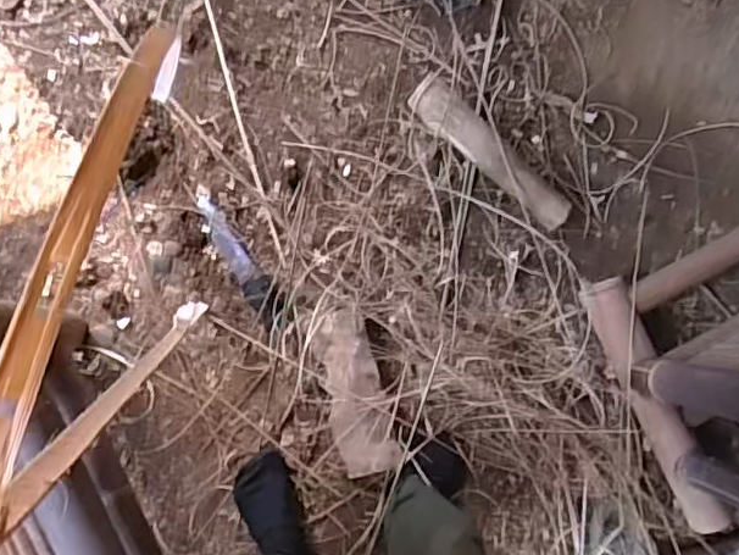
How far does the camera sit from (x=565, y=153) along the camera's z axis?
50.35 inches

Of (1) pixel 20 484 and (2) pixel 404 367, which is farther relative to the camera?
(2) pixel 404 367

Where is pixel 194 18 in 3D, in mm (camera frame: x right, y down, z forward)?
(-313, -463, 1234)

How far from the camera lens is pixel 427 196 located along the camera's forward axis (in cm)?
125.6

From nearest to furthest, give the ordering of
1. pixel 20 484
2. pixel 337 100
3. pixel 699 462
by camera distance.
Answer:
pixel 20 484 → pixel 699 462 → pixel 337 100

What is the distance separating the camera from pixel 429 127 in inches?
48.78

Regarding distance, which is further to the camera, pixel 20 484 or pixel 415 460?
pixel 415 460

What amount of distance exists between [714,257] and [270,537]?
3.058 ft

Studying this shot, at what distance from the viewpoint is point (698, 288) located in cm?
127.9

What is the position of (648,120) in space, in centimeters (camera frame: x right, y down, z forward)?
(51.7, -29.2, 127.1)

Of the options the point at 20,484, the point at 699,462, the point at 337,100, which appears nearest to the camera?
the point at 20,484

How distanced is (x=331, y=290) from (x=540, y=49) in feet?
1.970

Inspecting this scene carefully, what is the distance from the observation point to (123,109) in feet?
0.894

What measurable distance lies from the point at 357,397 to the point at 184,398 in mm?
303

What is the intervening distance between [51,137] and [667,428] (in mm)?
1187

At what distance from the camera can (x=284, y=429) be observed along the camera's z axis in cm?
120.4

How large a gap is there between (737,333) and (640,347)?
5.99 inches

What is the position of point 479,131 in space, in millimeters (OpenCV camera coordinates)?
(194, -257, 1204)

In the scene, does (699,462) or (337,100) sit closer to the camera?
(699,462)

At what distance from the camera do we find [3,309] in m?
0.847

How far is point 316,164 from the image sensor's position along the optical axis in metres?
1.252

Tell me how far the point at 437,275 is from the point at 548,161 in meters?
0.303

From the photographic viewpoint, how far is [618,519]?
120.2 centimetres
